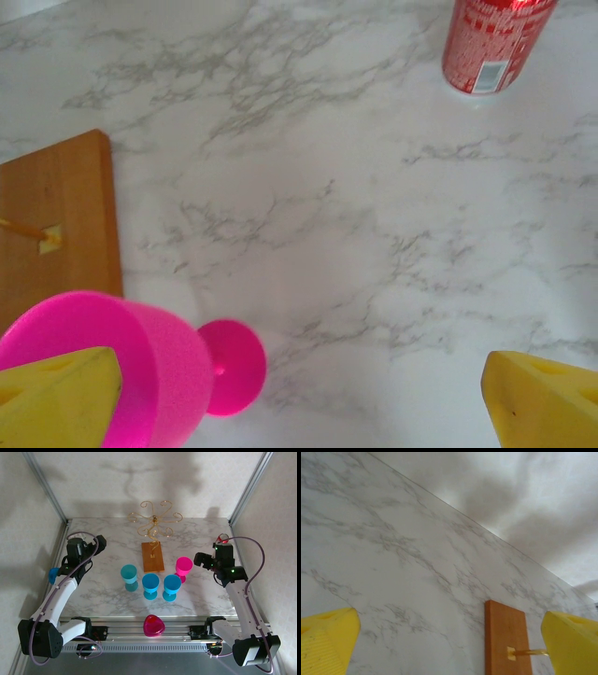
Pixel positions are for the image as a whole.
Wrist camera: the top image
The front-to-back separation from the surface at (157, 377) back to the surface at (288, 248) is 18.0 centimetres.
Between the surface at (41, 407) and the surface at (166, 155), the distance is 33.7 centimetres.
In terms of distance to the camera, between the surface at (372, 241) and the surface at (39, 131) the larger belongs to the surface at (39, 131).
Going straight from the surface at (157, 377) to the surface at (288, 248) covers 18.9 centimetres.
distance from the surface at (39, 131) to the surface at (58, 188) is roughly 11.3 centimetres
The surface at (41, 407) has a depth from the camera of 6.8 centimetres.
